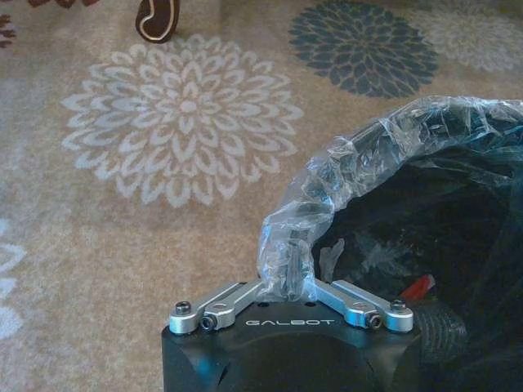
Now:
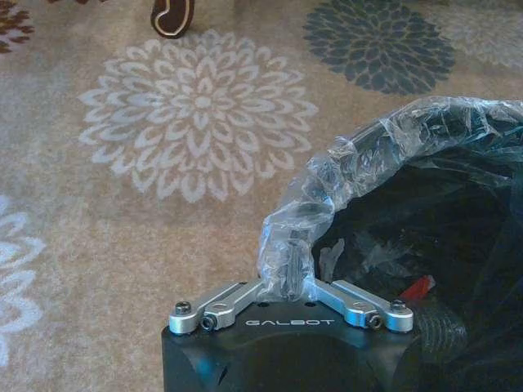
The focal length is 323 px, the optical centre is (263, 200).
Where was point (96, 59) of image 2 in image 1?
[80, 63]
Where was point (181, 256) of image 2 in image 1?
[165, 262]
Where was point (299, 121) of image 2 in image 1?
[285, 124]
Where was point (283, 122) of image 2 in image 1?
[269, 125]
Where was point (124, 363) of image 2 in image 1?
[107, 371]
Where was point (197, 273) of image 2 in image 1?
[182, 279]
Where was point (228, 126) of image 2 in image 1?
[214, 131]
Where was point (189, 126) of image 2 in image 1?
[174, 130]
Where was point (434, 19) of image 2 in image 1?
[417, 24]
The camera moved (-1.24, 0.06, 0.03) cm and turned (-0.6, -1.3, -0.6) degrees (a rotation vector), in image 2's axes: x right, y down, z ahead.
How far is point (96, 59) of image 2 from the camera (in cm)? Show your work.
In image 1: (80, 63)
Lens distortion: small
Corrected for the turn = (80, 63) rotated by (0.6, 1.3, 0.6) degrees = (90, 59)
Shift in x = 90 - 96 = -6 px, too small to triangulate
Depth ≈ 66.5 cm
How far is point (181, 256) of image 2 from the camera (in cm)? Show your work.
In image 1: (165, 262)
Lens distortion: small
Corrected for the turn = (165, 262) rotated by (0.6, 1.3, 0.6) degrees = (173, 257)
Shift in x = 173 - 181 = -8 px, too small to triangulate
Depth ≈ 48.9 cm
